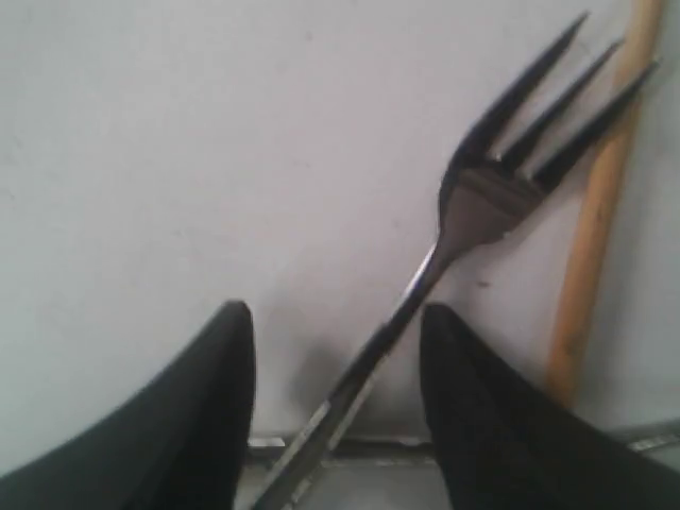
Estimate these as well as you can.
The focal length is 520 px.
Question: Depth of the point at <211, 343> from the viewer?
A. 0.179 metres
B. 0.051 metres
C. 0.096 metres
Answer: C. 0.096 metres

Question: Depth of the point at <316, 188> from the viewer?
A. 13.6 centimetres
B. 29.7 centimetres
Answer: A. 13.6 centimetres

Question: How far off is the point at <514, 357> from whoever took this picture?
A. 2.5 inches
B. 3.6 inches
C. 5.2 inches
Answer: C. 5.2 inches

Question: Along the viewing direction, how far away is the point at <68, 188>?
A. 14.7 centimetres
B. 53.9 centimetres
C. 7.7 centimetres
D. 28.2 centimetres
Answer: A. 14.7 centimetres

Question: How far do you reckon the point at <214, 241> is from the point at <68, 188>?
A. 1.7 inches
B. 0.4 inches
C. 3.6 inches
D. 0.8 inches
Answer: A. 1.7 inches

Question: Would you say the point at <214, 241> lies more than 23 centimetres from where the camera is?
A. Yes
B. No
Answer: B. No

